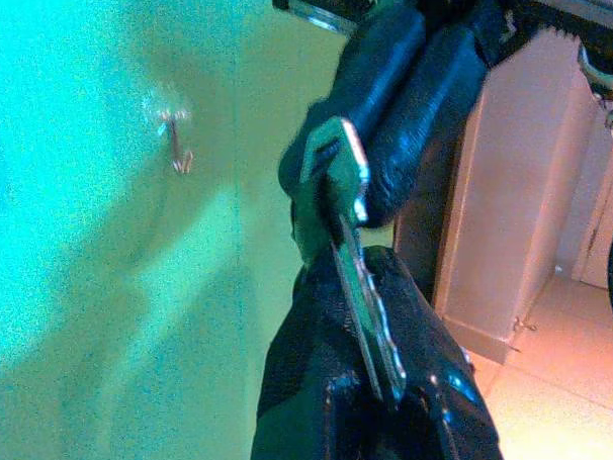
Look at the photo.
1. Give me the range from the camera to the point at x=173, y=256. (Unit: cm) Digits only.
21.1
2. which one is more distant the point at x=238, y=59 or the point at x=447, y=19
point at x=238, y=59
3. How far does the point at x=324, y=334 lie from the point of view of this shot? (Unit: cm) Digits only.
6.5
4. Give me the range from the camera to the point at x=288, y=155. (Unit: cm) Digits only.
8.7
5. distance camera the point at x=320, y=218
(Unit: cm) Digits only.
7.7
